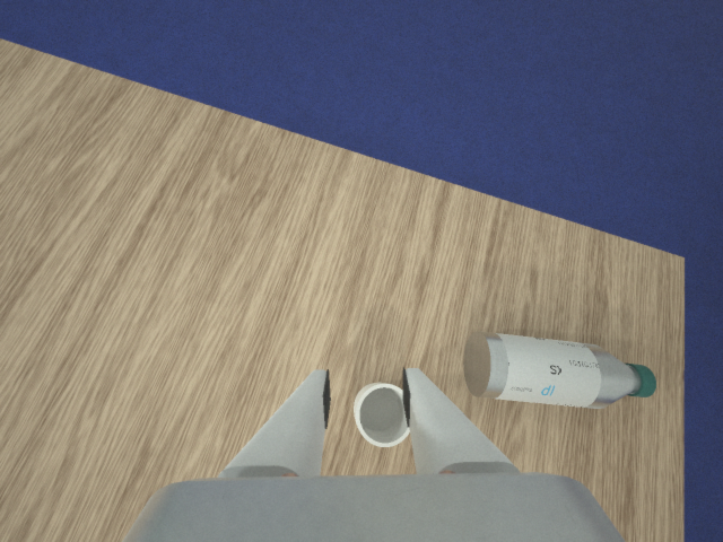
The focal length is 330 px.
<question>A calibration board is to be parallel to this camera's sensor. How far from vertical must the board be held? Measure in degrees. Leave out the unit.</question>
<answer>73</answer>
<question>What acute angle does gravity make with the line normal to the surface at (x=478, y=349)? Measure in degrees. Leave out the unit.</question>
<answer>90</answer>
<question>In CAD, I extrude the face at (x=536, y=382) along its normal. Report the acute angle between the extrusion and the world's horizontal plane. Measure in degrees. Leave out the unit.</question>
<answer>66</answer>
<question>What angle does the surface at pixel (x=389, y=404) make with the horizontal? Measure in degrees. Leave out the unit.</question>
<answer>0</answer>
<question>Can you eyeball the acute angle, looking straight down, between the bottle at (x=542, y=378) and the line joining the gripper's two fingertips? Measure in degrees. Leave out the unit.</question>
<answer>7</answer>
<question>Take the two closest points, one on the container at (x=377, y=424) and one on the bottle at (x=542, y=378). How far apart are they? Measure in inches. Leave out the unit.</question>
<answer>2.5</answer>
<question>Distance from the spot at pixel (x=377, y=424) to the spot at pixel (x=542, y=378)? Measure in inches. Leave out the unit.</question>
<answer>5.8</answer>
